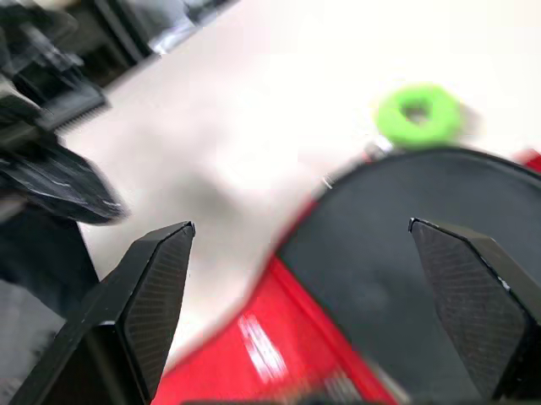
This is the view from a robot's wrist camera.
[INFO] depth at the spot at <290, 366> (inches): 8
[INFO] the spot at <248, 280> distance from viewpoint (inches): 9
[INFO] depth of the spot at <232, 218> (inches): 11
